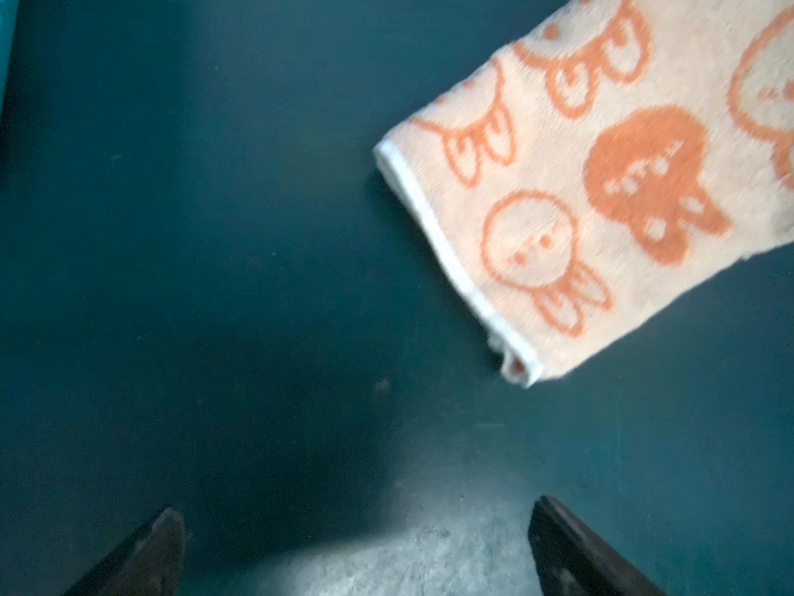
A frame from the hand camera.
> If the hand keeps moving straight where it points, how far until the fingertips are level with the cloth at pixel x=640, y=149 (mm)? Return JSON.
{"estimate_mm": 110}
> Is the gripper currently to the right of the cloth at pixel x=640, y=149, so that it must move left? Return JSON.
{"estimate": false}
